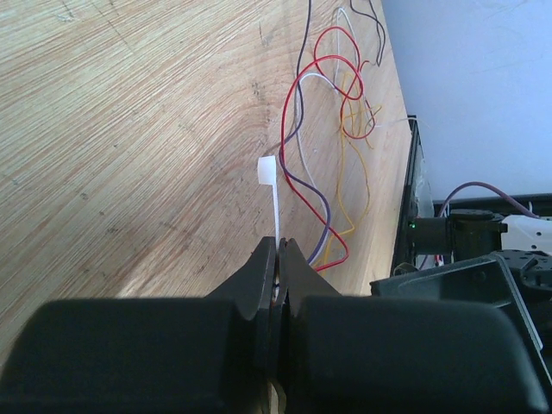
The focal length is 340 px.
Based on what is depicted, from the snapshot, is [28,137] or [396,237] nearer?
[28,137]

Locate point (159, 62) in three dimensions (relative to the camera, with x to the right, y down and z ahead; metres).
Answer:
(-0.055, -0.068, 0.158)

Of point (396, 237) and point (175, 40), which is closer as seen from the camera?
point (175, 40)

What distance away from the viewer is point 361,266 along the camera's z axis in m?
0.385

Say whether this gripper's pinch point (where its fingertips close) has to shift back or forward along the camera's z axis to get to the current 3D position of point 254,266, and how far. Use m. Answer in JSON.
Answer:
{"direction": "back", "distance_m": 0.045}

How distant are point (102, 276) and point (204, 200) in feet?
0.214

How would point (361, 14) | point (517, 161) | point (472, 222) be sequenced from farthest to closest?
point (517, 161), point (472, 222), point (361, 14)

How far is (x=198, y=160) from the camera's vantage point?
17.7 cm

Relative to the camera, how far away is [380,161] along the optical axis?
48.3cm

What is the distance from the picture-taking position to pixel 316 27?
1.043 ft

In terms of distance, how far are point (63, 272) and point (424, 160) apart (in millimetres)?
845

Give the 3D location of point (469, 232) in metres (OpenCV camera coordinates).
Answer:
(0.287, 0.036, 0.497)

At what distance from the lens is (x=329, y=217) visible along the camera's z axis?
30.5cm

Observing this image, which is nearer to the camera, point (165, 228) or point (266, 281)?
point (266, 281)

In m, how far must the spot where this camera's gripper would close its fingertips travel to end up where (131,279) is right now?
0.056

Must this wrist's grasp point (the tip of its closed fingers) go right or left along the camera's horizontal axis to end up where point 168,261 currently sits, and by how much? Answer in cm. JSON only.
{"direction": "left", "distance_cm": 4.3}

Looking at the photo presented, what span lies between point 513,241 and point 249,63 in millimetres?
431

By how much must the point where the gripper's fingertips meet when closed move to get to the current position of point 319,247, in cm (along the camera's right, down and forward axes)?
(4.3, 1.6, 14.1)

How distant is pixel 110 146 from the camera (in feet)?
0.442

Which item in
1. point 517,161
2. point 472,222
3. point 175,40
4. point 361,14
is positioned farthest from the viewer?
point 517,161

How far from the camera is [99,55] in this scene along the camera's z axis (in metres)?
0.133

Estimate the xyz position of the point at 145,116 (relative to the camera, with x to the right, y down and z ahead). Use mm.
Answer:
(-58, -41, 149)

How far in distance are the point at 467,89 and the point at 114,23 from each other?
2.335 ft

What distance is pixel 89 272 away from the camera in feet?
0.408

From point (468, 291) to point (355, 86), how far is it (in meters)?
0.304

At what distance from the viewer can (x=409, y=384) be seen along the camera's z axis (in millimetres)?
29

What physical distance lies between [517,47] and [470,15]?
105 mm
